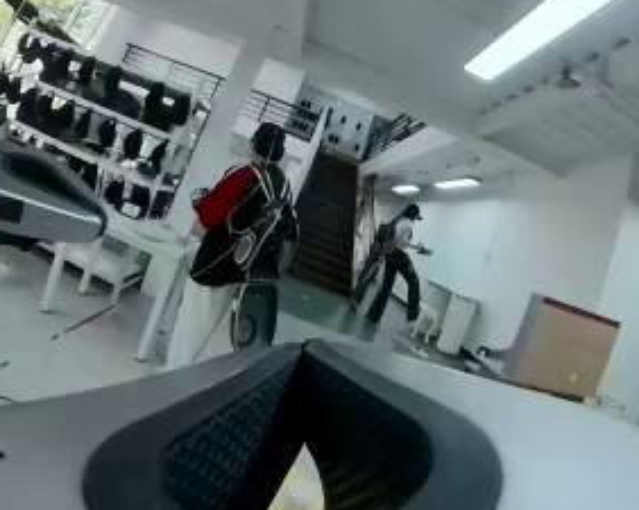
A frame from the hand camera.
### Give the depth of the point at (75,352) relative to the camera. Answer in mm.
about 1788 millimetres

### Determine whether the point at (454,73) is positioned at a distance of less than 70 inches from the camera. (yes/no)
no

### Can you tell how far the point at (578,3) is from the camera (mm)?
about 931 millimetres

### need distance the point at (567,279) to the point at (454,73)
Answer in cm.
about 228.9 centimetres

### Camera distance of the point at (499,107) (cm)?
about 273.2 centimetres

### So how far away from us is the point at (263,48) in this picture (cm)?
about 283.9 centimetres

